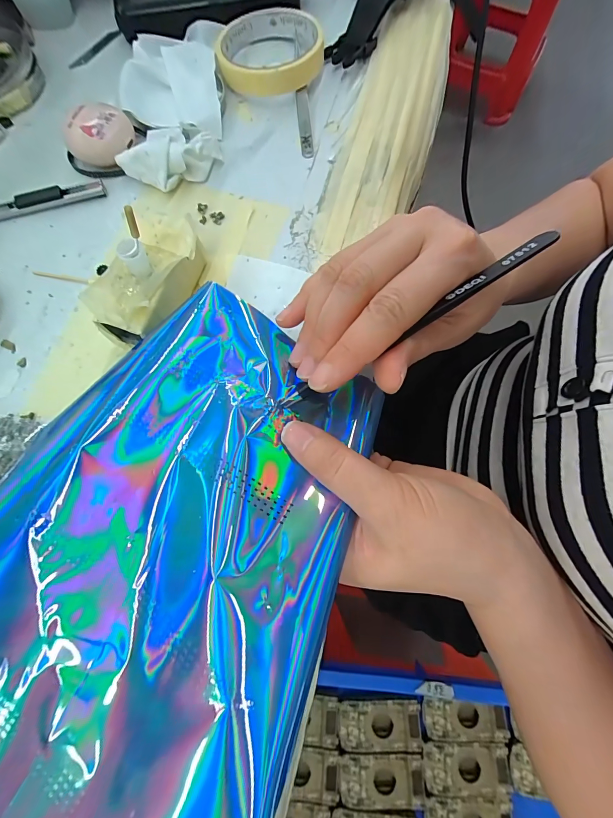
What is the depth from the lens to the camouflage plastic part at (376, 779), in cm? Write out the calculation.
Edges: (338, 781), (423, 781)
Physical size across the view ≈ 9.8 cm
Size in pixels = 423 - 338 = 85 px
Focal length ≈ 320 px
Depth = focal length × physical size / size in pixels = 320 × 9.8 / 85 = 36.9 cm
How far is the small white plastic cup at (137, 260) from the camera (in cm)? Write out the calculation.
Edges: (126, 238), (142, 278)
Physical size across the view ≈ 2.4 cm
Size in pixels = √((142 - 126)² + (278 - 238)²) = 43 px
Depth = focal length × physical size / size in pixels = 320 × 2.4 / 43 = 17.9 cm
